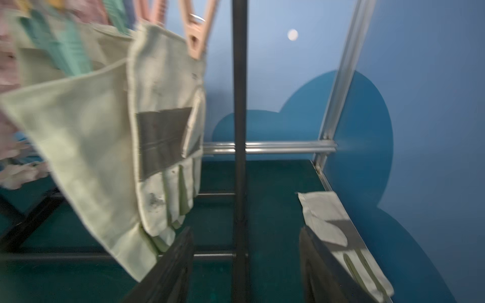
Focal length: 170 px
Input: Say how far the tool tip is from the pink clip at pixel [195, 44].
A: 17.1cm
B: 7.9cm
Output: A: 17.1cm
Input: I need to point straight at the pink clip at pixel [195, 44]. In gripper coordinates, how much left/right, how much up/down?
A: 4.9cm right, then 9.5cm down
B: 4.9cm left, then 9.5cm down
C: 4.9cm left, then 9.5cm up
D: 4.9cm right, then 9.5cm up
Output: C: 4.9cm left, then 9.5cm up
